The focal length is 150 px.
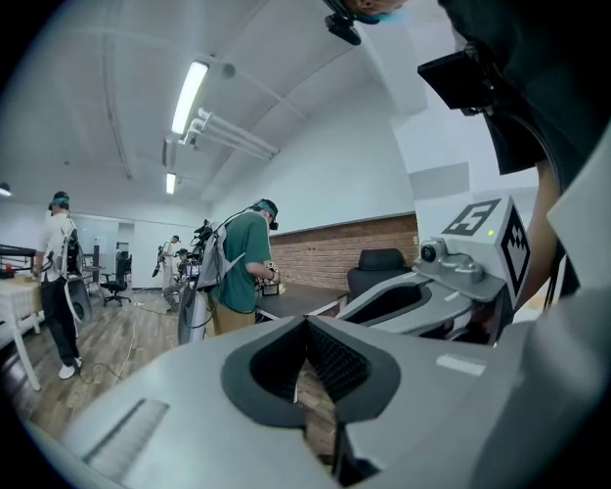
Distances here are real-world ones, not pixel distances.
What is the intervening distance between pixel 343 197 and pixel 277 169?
123.2 centimetres

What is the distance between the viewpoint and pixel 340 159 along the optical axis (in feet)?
4.406

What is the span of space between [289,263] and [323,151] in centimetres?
141.2

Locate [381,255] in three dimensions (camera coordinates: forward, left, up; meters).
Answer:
(1.057, -0.580, -0.085)

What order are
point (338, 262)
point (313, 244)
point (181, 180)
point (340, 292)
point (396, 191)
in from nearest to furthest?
point (396, 191), point (340, 292), point (338, 262), point (313, 244), point (181, 180)

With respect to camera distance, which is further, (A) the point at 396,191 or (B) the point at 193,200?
(B) the point at 193,200

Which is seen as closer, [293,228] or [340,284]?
[340,284]

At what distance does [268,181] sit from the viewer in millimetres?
2134

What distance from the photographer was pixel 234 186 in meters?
3.049

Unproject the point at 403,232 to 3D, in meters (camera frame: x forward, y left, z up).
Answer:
(1.085, -0.797, 0.100)

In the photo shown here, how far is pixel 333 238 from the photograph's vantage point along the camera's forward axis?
1506 millimetres

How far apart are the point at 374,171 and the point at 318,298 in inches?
45.87

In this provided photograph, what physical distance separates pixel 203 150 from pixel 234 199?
116.1 centimetres

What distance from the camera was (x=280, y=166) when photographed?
197.6cm

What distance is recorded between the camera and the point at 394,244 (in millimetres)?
1129

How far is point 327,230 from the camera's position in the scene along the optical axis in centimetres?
155.7

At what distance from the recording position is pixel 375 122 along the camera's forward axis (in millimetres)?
1095

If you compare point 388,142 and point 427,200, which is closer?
point 427,200

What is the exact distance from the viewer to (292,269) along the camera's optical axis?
1.860 m

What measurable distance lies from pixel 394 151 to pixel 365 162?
0.892 feet

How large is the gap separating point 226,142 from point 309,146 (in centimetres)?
114.5

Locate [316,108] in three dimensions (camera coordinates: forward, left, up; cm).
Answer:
(155.3, -14.6, 180.7)

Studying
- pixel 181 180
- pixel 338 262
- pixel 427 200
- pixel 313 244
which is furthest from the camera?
pixel 181 180
